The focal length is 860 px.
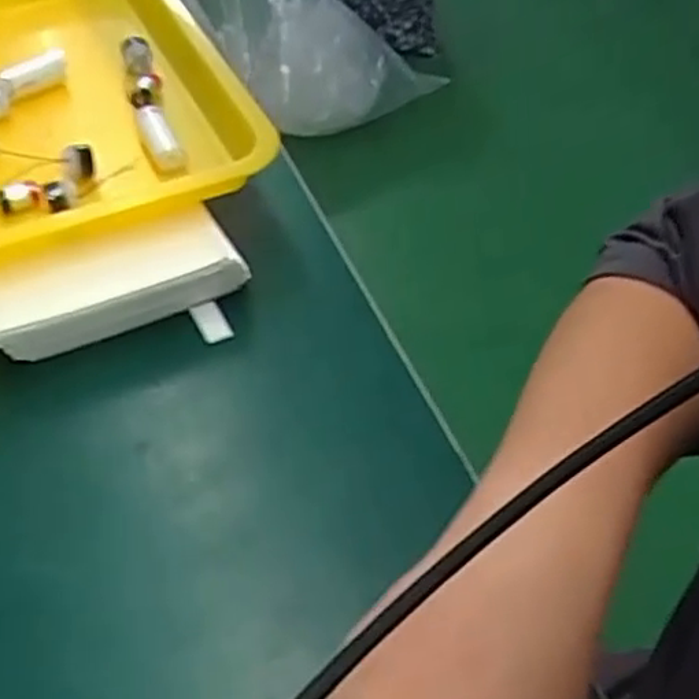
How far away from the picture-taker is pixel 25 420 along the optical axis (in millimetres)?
473

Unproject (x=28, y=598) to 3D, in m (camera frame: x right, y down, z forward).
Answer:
(-0.159, 0.123, 0.417)

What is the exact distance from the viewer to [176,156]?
55.3cm

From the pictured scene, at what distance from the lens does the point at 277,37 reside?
1929 mm

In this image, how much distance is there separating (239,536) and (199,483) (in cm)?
4.0

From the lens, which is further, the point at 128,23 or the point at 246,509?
the point at 128,23

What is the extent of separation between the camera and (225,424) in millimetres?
495

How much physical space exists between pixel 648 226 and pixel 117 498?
314 millimetres

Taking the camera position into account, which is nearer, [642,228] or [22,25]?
[642,228]

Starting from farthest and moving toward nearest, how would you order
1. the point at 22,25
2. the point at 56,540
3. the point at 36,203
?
the point at 22,25, the point at 36,203, the point at 56,540

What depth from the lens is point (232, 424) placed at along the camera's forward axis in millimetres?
496

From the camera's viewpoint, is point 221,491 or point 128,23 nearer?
point 221,491

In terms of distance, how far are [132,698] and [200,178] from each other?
0.289 metres

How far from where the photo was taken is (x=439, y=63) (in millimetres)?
2132

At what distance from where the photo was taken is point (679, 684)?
397 millimetres

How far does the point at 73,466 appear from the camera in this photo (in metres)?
0.460

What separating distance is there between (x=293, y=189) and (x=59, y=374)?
0.668 feet

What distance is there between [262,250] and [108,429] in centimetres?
16.0

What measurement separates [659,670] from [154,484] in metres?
0.269

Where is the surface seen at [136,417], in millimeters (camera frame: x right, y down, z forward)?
(-123, 39, 489)

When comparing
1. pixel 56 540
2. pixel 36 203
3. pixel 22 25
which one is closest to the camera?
pixel 56 540

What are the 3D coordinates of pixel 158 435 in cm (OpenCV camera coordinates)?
(-10.8, 4.9, 48.2)

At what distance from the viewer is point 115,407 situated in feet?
1.613
